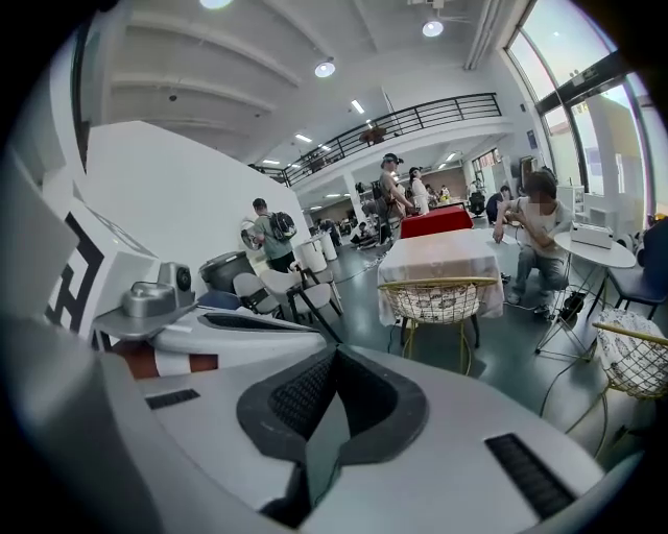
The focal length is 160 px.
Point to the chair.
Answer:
[437,300]

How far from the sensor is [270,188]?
3.270 m

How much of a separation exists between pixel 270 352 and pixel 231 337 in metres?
0.020

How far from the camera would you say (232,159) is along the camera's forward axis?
7.703 feet

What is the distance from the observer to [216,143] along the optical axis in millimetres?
3040

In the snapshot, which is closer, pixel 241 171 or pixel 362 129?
pixel 241 171

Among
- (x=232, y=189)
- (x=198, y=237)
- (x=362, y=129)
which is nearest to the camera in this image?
(x=198, y=237)

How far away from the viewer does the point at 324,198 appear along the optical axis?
18.901ft

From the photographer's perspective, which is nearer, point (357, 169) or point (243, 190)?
point (243, 190)

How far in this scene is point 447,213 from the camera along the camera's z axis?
1.435 metres

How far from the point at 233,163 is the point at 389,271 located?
339.3 centimetres

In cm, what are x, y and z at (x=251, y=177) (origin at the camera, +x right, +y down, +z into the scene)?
(-177.4, -184.0, 275.3)

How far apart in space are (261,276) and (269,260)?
1253mm

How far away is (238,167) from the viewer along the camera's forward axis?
2.479 meters

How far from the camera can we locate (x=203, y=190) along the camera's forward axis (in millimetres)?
1797

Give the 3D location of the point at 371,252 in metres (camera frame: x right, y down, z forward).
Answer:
(0.791, -0.334, 3.641)

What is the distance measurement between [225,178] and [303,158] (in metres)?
3.474

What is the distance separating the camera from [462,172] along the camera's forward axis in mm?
4453
